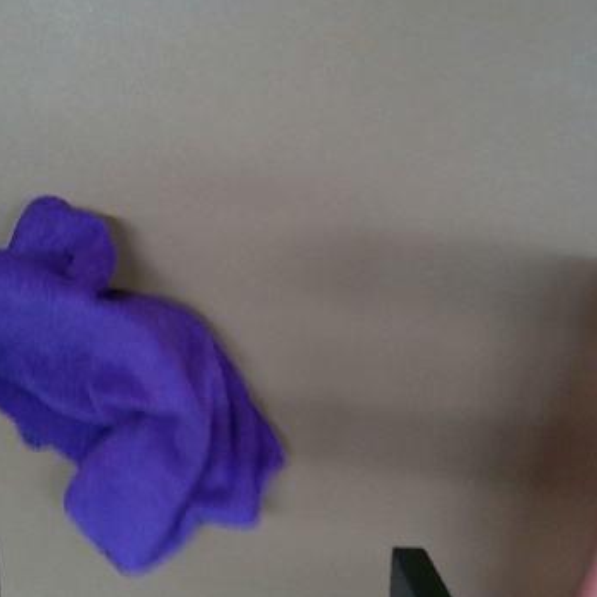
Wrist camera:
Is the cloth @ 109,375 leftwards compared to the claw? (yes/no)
yes
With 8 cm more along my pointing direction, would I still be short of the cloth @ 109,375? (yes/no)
yes
